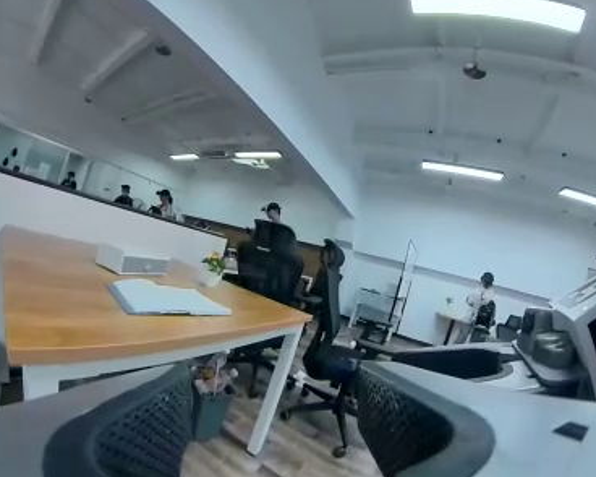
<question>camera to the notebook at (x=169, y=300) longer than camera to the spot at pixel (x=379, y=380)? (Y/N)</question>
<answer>Y</answer>
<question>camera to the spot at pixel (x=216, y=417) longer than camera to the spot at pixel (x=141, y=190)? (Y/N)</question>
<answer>N</answer>
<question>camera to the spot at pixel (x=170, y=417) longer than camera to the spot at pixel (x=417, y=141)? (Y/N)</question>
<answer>N</answer>
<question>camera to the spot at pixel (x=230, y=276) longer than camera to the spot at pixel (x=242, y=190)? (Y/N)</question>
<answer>N</answer>
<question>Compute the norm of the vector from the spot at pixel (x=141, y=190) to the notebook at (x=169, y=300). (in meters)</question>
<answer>6.21</answer>
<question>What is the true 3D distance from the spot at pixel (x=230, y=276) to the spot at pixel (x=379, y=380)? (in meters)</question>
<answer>2.25</answer>
